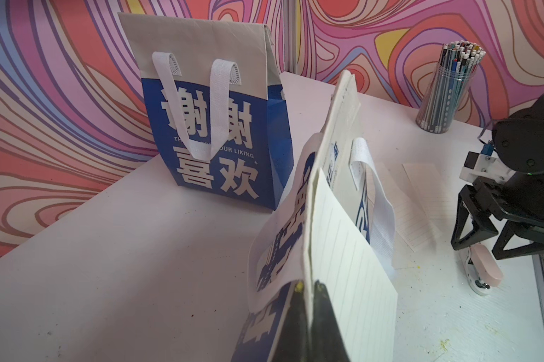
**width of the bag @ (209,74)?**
20.6 centimeters.

